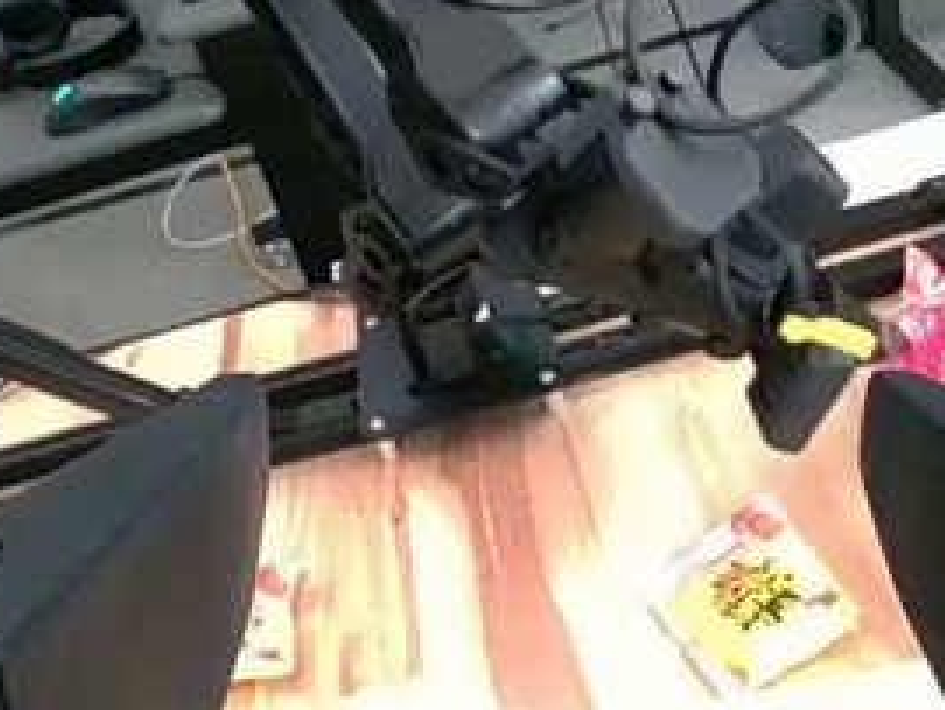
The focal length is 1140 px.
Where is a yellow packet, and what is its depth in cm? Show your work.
Position in the image: (750, 603)
Endpoints: (686, 647), (817, 554)
Size in pixels = sqrt((817 - 686)**2 + (647 - 554)**2) = 161 px
Physical size ~ 8.0 cm
Distance from the camera = focal length * physical size / size in pixels = 1140 * 8.0 / 161 = 56.6 cm
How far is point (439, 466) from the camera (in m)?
0.672
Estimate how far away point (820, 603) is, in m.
0.528
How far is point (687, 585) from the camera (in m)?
0.555
